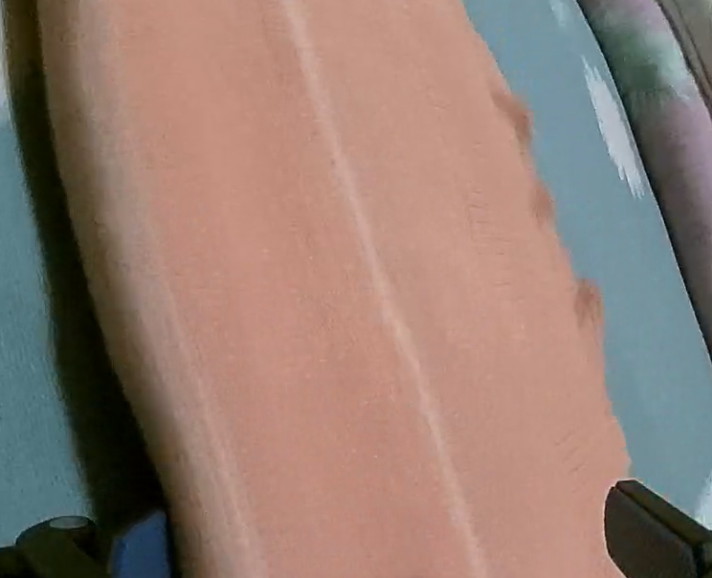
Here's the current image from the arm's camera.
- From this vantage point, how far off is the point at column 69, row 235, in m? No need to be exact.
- 0.14 m
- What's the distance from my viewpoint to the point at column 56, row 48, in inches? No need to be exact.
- 5 in
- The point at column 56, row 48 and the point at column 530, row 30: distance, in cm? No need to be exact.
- 47 cm
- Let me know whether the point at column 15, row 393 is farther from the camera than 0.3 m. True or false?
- false
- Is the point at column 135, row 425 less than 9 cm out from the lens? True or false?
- false
